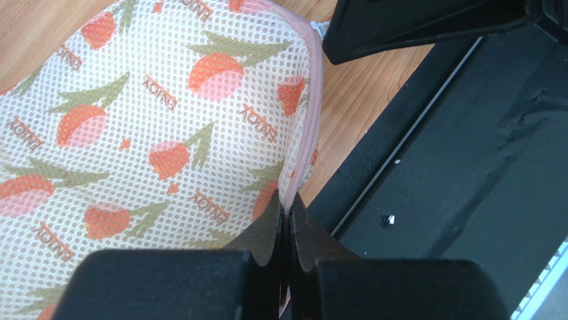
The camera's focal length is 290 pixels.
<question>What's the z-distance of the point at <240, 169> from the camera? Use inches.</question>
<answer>approx. 5.9 inches</answer>
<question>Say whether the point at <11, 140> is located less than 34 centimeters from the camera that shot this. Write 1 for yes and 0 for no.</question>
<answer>1</answer>
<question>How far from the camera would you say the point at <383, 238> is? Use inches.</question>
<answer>approx. 7.3 inches</answer>
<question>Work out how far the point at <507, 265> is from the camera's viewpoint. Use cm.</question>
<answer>approx. 18.4 centimeters</answer>
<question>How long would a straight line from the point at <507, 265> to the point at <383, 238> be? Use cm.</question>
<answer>approx. 8.2 centimeters</answer>
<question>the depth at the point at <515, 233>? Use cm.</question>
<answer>approx. 18.6 centimeters</answer>
